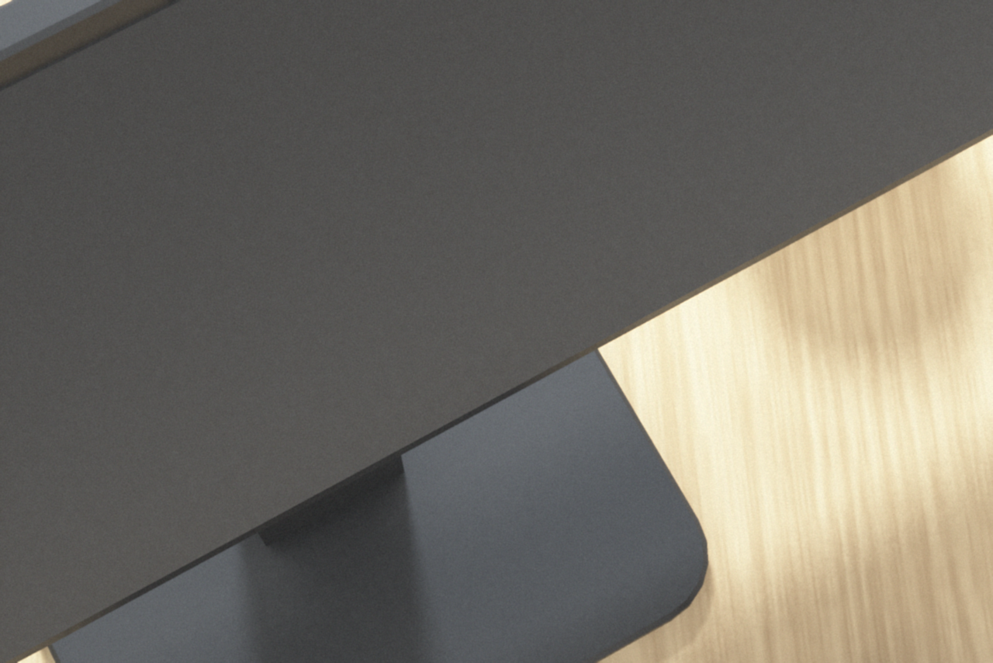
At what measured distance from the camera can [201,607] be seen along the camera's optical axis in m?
0.735

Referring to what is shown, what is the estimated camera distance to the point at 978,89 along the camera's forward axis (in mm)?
637

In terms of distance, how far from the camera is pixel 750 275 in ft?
2.552

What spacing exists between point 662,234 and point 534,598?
0.614ft

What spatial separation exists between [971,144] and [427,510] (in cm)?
22.5

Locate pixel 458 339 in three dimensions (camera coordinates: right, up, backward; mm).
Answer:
(-10, -2, -585)

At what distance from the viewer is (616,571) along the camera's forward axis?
0.738m

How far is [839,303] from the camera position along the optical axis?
2.542 feet

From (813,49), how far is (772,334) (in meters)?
0.268

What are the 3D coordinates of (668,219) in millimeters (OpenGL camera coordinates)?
(48, 31, -585)

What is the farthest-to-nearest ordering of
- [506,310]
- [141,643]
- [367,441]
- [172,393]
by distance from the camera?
[141,643]
[367,441]
[506,310]
[172,393]

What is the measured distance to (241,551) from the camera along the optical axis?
74.1cm

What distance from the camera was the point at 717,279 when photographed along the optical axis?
27.04 inches

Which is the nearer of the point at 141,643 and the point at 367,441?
the point at 367,441

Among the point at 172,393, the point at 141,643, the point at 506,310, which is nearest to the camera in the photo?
the point at 172,393

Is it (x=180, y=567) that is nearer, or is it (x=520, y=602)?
(x=180, y=567)

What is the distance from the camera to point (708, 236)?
626 mm

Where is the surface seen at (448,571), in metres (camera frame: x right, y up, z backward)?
(-0.017, -0.084, -0.738)

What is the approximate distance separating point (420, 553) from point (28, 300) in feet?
1.171

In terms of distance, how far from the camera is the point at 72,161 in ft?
1.163

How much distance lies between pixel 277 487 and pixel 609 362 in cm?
18.0

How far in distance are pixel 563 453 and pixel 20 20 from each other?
0.456 m

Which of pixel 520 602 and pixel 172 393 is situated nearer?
pixel 172 393
